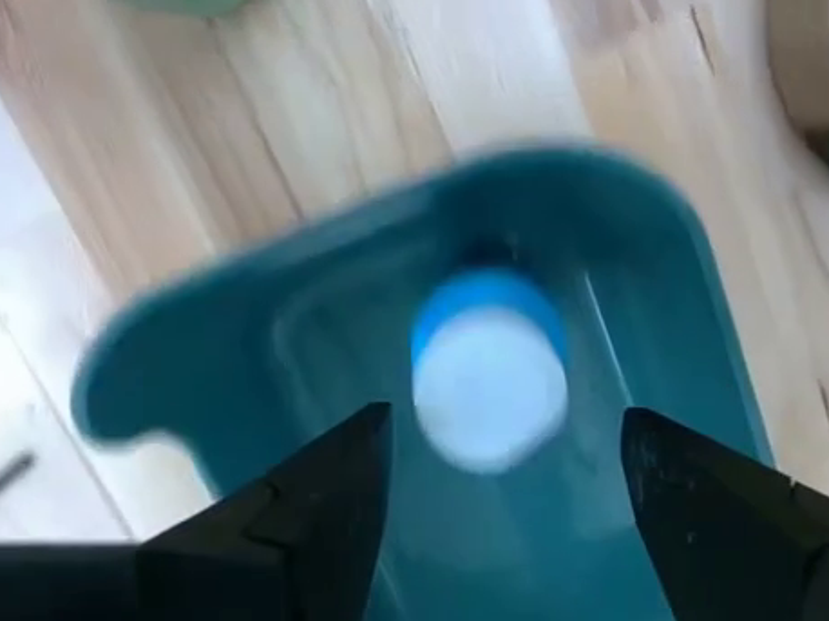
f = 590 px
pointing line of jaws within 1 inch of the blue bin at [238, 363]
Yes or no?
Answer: No
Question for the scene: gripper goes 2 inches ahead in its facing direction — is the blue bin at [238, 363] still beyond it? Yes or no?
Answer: Yes
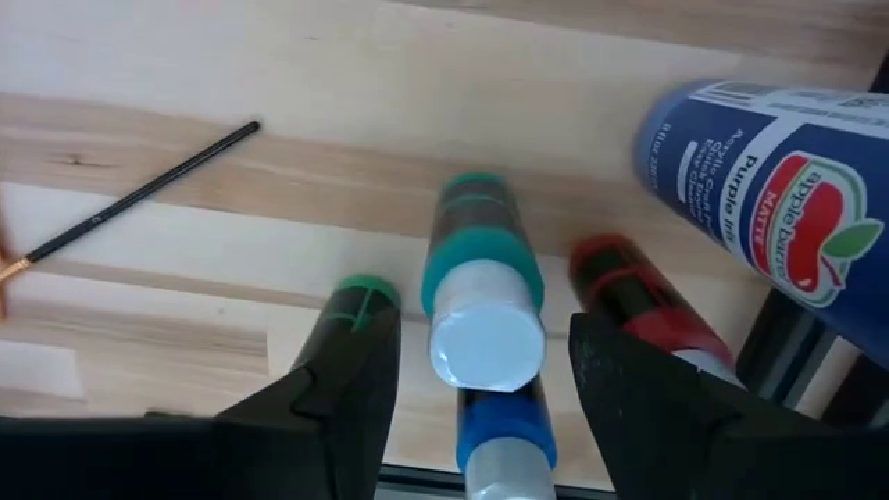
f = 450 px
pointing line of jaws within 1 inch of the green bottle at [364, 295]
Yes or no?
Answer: No
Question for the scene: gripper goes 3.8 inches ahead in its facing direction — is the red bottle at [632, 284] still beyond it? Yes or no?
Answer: No
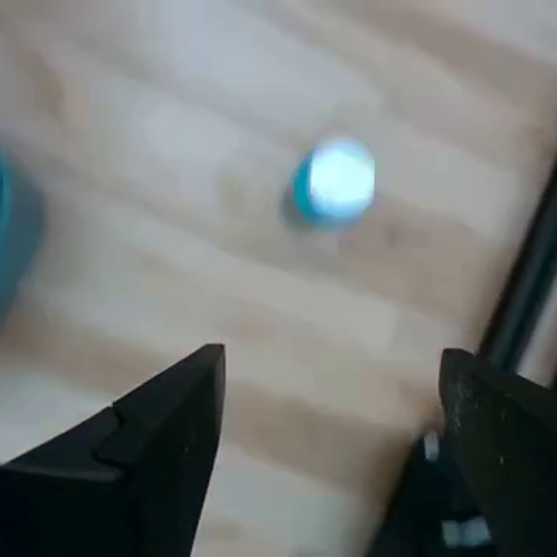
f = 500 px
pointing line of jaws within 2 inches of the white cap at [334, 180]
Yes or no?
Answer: Yes
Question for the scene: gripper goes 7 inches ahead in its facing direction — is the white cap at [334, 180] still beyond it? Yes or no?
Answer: No
